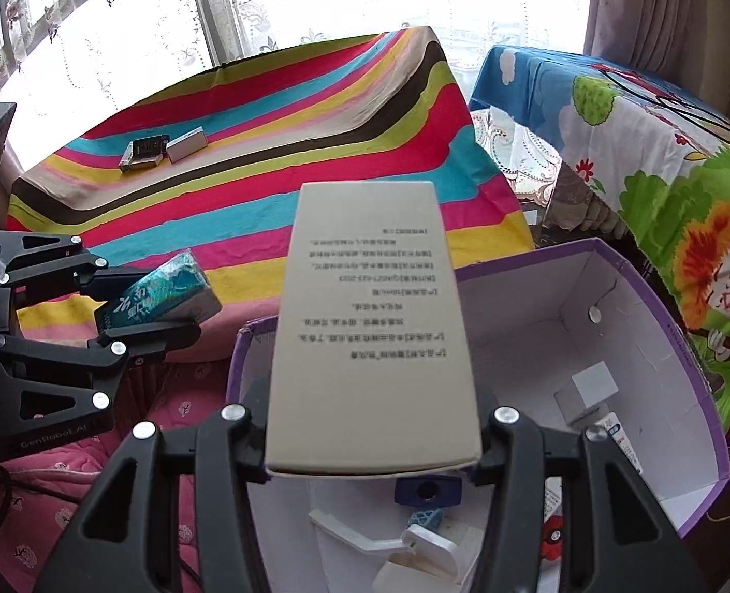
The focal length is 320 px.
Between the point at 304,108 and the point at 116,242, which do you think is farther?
the point at 304,108

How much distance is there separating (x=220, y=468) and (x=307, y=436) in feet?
0.075

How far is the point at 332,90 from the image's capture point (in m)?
0.504

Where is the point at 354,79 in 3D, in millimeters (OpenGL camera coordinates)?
(-21, 388, -478)

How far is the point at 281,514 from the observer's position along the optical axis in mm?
192

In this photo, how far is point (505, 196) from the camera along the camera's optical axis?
266mm

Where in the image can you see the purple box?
[698,403]

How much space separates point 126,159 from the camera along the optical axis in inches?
20.63

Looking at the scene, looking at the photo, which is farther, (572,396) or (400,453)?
(572,396)

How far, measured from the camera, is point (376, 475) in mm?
68

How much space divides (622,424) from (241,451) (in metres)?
0.315

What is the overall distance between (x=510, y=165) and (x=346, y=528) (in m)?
0.940

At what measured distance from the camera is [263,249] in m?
0.283

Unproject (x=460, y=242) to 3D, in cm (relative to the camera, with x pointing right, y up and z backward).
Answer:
(7.9, 4.4, -25.4)

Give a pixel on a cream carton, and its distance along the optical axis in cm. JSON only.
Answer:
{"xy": [373, 330], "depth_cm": 8.6}

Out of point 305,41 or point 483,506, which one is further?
point 305,41

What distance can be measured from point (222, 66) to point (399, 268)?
0.751m

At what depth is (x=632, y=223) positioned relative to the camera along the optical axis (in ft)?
0.911

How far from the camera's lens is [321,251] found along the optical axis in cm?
10.0
